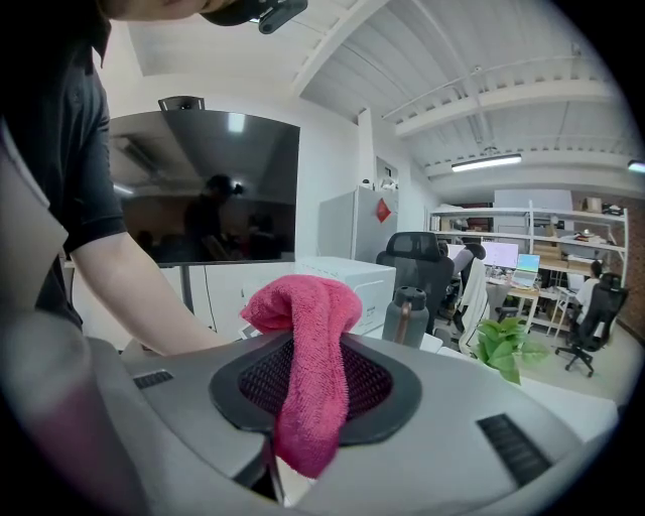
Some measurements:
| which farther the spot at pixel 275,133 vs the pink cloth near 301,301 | The spot at pixel 275,133 |
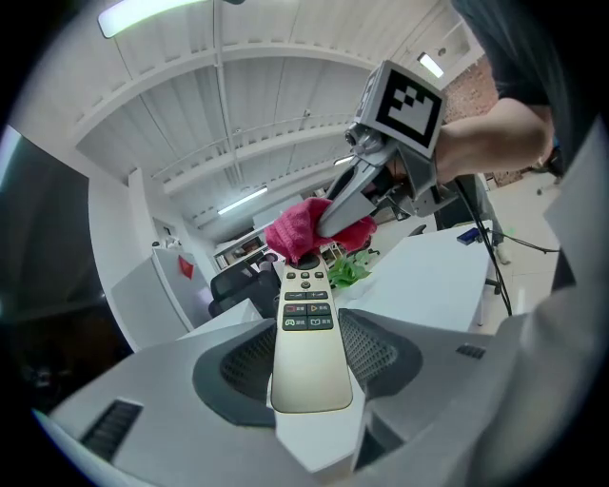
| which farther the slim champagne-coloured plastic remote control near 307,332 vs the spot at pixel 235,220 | The spot at pixel 235,220 |
